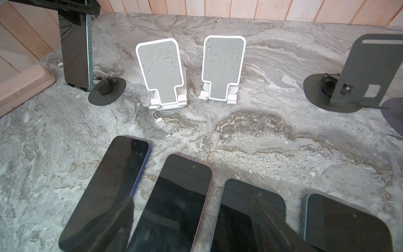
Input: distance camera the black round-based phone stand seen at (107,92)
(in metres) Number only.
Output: 0.309
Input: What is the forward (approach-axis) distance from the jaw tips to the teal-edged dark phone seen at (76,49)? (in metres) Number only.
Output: 0.208
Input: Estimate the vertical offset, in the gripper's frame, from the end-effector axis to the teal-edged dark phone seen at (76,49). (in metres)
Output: up: 0.083
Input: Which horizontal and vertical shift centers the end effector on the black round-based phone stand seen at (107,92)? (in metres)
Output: left: 0.179, then up: 0.004
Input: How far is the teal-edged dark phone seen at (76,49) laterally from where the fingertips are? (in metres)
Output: left: 0.193
